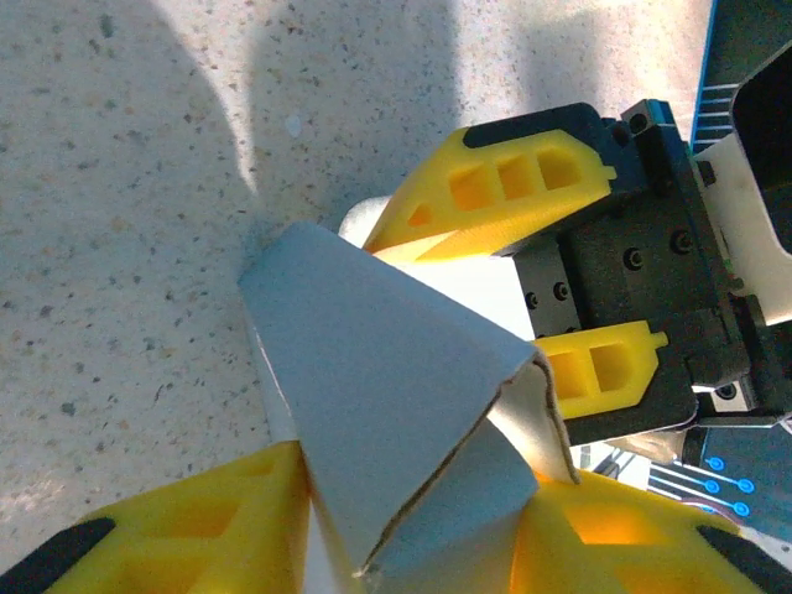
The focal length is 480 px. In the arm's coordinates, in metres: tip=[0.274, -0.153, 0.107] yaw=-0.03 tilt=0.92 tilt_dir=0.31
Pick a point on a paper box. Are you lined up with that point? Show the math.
Paper box: at (371, 396)
Where the gripper would land if lowered straight down: (170, 364)
Offset right in the image ≈ -0.016 m, after correcting for the viewing angle (in raw pixels, the point is right of the landing spot)
Offset up in the image ≈ 0.024 m, after correcting for the viewing angle (in raw pixels, the point is below the landing spot)
Image right, in the arm's axes = (cos(yaw), sin(yaw)) = (cos(-0.03), sin(-0.03)) = (1.000, -0.030)
Image up, in the arm's axes = (-sin(yaw), cos(yaw)) = (0.030, 1.000)
Move = offset right × image right + offset up × image up = -0.016 × (1.000, -0.030) + 0.024 × (0.030, 1.000) = (-0.015, 0.024) m
New position = tip + move = (0.274, -0.153) + (-0.015, 0.024) = (0.259, -0.129) m
Length of the move = √((-0.015)² + 0.024²) = 0.028 m
Lined up (within 0.02 m)? 0.028 ≥ 0.02, so no
